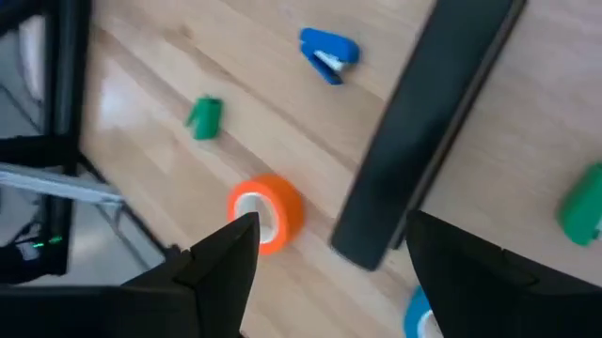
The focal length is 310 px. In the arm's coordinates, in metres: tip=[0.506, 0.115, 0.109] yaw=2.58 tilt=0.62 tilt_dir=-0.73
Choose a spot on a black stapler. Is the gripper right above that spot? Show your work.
Black stapler: pixel (433, 122)
Where the gripper would land: (381, 188)
Error right in the image: about 0.018 m
Error up in the image: about 0.033 m
Image right, in the arm's axes = (cos(yaw), sin(yaw)) = (cos(2.58), sin(2.58)) = (-0.846, 0.533)
Image up, in the arm's axes = (-sin(yaw), cos(yaw)) = (-0.533, -0.846)
Move = error right * image right + error up * image up = 0.018 * (-0.846, 0.533) + 0.033 * (-0.533, -0.846) = (-0.033, -0.018) m
Target = tip + move = (0.506, 0.115) + (-0.033, -0.018) = (0.473, 0.097) m
Length of the move = sqrt((-0.033)^2 + (-0.018)^2) = 0.038 m
Lined up (within 0.02 m)? 0.038 >= 0.02, so no
